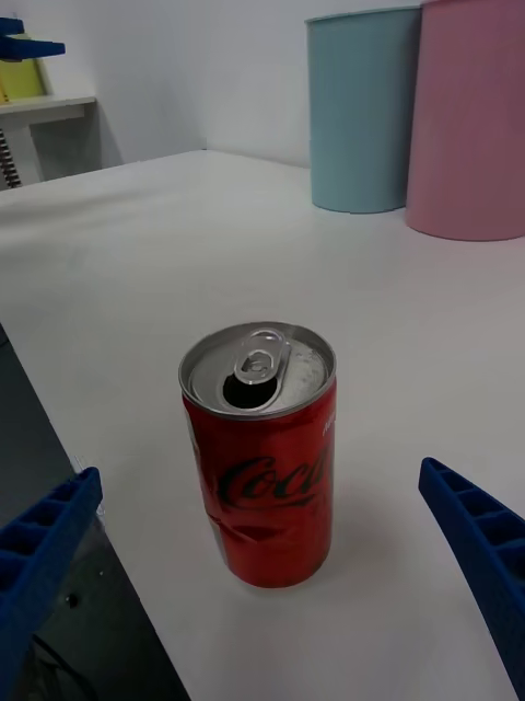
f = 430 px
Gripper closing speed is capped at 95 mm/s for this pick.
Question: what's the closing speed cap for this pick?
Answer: 95 mm/s

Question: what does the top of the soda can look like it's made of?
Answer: Silver-coloured metal

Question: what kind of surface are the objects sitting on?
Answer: They are on a smooth white tabletop.

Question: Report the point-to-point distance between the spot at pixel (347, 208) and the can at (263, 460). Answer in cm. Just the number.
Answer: 52.6

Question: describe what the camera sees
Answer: An opened, slightly dented red Coca-Cola can stands on a white surface between blue gripper fingers, with a teal and a pink container behind it.

